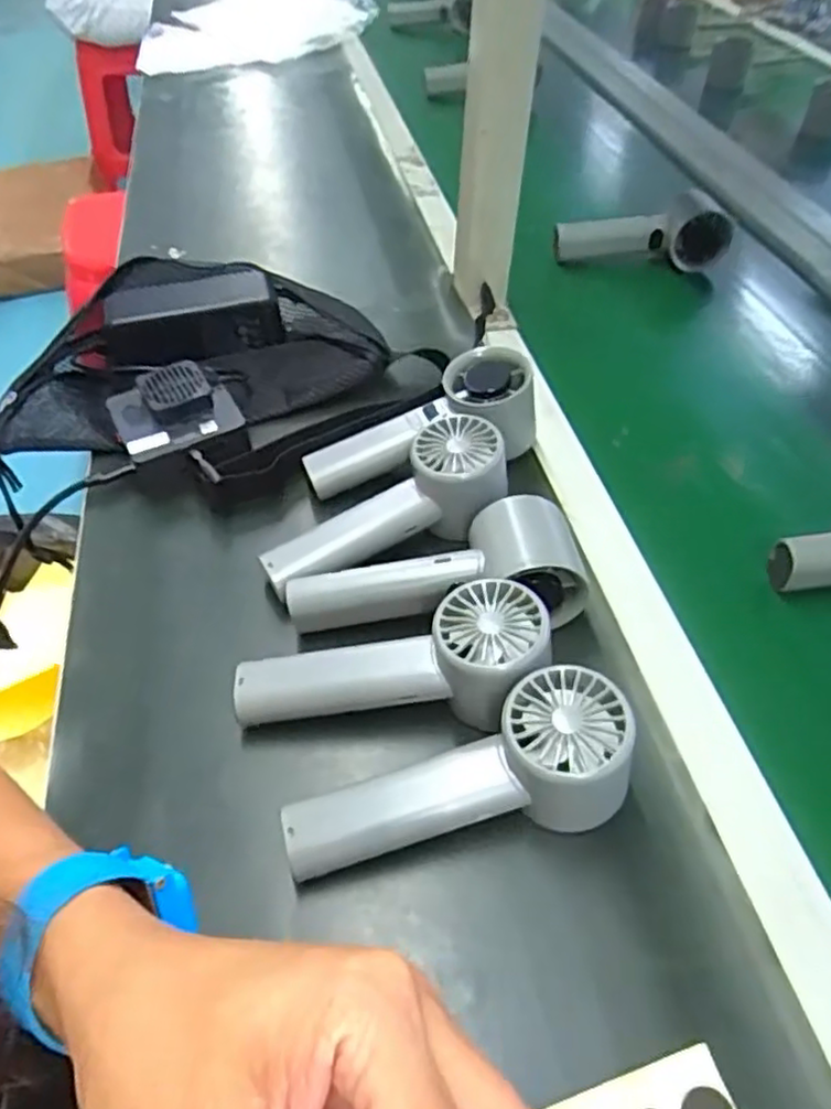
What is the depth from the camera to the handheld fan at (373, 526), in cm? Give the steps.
Opposite edges: (279, 600), (497, 428)
Actual size across the line of sight ≈ 16.7 cm
Size in the image = √((497 − 279)² + (600 − 428)²) = 278 px
Focal length ≈ 740 px
Distance = focal length × actual size ÷ size in the image = 740 × 16.7 ÷ 278 = 44.5 cm
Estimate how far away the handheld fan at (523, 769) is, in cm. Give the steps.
Opposite edges: (281, 811), (633, 748)
Actual size across the line of sight ≈ 16.1 cm
Size in the image = √((633 − 281)² + (811 − 748)²) = 358 px
Distance = focal length × actual size ÷ size in the image = 740 × 16.1 ÷ 358 = 33.3 cm
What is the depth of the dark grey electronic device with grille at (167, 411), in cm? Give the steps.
Opposite edges: (116, 432), (227, 388)
Actual size across the line of sight ≈ 8.0 cm
Size in the image = √((227 − 116)² + (432 − 388)²) = 119 px
Distance = focal length × actual size ÷ size in the image = 740 × 8.0 ÷ 119 = 49.7 cm
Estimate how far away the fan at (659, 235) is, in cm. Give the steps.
Opposite edges: (558, 263), (731, 221)
Actual size across the line of sight ≈ 16.7 cm
Size in the image = √((731 − 558)² + (263 − 221)²) = 178 px
Distance = focal length × actual size ÷ size in the image = 740 × 16.7 ÷ 178 = 69.4 cm
